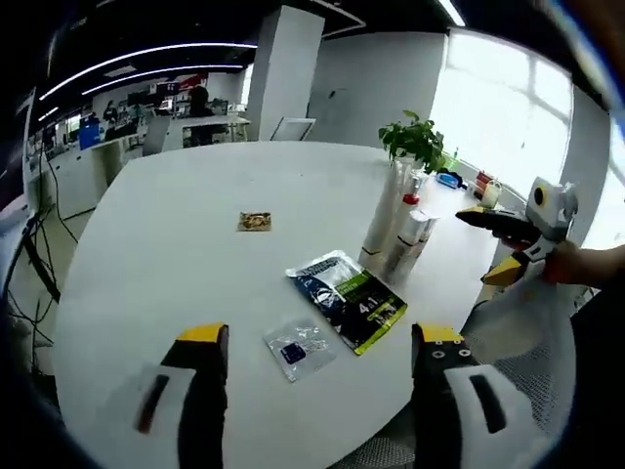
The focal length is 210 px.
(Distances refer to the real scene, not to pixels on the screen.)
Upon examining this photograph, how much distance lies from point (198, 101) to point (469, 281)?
4543mm

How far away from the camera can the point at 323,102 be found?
3.132 metres

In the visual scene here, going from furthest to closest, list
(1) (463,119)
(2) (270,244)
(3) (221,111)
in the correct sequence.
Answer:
(3) (221,111), (1) (463,119), (2) (270,244)

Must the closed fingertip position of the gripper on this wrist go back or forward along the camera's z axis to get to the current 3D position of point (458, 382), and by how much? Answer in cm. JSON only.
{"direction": "back", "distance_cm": 8.0}

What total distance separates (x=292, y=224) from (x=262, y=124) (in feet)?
8.731

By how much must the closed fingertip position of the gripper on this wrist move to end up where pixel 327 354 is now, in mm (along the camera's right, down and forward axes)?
(15, 89, 86)

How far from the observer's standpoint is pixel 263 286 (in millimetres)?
277

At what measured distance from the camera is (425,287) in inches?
12.86

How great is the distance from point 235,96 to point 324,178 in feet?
19.733

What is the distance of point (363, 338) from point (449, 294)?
8.39 inches

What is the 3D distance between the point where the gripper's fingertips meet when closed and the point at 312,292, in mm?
158

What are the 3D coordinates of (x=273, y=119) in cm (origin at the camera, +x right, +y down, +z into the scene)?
(-60.8, -161.6, 256.8)

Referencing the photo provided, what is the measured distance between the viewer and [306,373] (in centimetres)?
18.6

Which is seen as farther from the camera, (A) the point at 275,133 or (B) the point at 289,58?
(B) the point at 289,58

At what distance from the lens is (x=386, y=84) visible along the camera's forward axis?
2221 mm

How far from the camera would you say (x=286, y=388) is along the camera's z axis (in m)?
0.168

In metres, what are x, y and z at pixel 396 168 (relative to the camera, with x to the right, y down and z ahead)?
(0.105, -0.085, 0.246)

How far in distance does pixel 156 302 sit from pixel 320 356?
0.227 metres

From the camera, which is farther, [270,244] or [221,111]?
[221,111]

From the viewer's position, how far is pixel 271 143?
106.8 cm

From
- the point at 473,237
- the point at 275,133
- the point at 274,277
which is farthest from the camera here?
the point at 275,133

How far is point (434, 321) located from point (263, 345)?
25.3 cm

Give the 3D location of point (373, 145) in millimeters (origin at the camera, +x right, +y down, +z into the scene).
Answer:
(824, -1285, 2725)

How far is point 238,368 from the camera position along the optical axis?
17.4 cm

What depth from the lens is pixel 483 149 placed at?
1.600m

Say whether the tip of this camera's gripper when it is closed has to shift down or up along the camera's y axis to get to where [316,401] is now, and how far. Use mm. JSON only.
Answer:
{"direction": "down", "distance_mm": 122}

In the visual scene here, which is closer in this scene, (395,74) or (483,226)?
(483,226)
